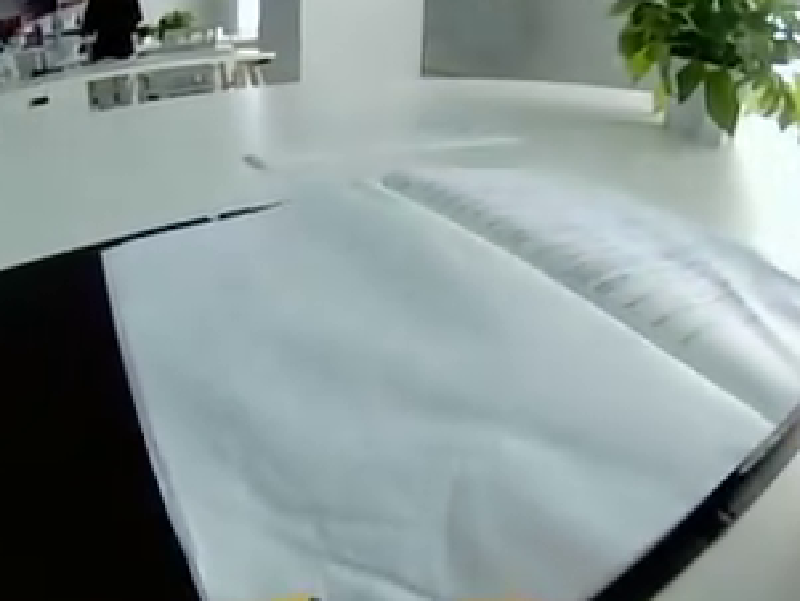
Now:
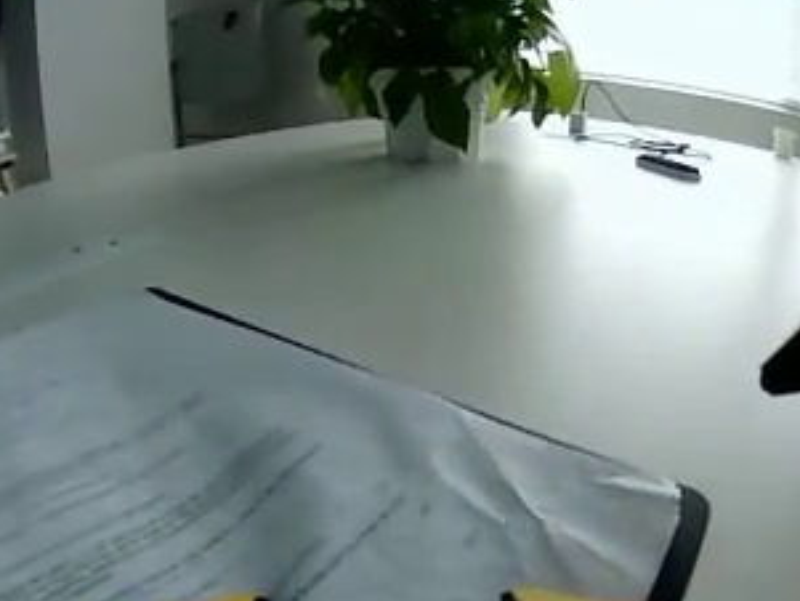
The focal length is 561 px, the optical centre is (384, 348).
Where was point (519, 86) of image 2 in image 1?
[773, 95]
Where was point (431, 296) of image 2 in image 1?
[738, 217]
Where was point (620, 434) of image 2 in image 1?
out of view
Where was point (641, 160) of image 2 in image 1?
out of view
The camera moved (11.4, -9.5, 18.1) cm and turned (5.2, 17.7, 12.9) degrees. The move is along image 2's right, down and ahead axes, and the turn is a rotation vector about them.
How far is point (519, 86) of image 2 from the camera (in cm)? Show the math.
Match in image 1: (773, 95)
Lens distortion: too large to triangulate
Depth ≈ 70.2 cm
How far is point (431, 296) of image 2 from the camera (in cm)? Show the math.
Match in image 1: (738, 217)
Lens distortion: too large to triangulate
Depth ≈ 30.5 cm
